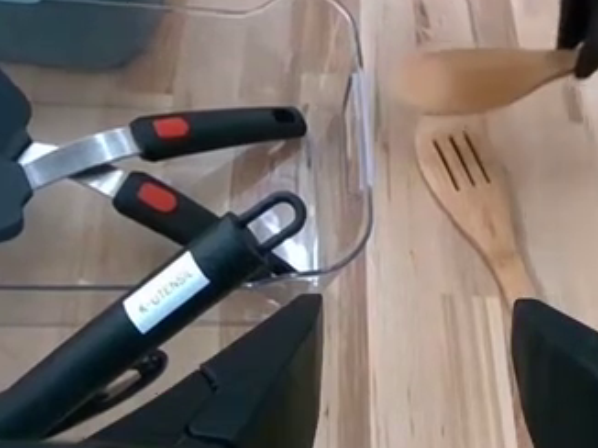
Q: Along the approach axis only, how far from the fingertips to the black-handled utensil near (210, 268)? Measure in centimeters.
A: 6.6 cm
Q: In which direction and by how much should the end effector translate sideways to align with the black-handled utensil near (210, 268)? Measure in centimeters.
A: Left 5.7 cm
